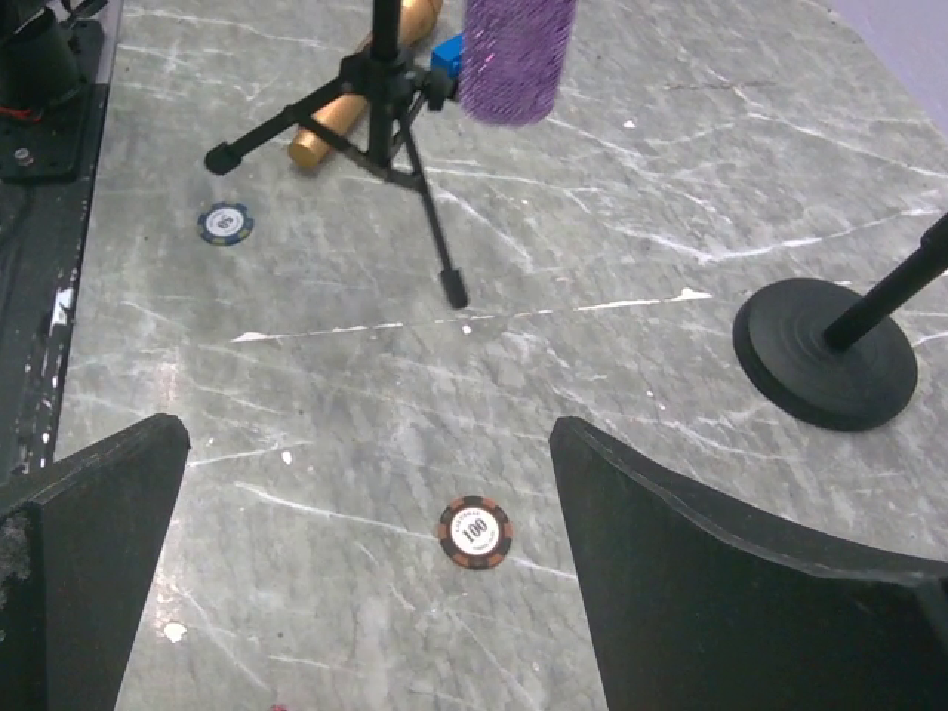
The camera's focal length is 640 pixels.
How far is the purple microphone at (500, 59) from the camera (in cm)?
23.0
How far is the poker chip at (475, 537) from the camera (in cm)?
34.2
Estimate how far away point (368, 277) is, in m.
0.44
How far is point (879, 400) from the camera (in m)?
0.39
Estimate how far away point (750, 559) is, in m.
0.07
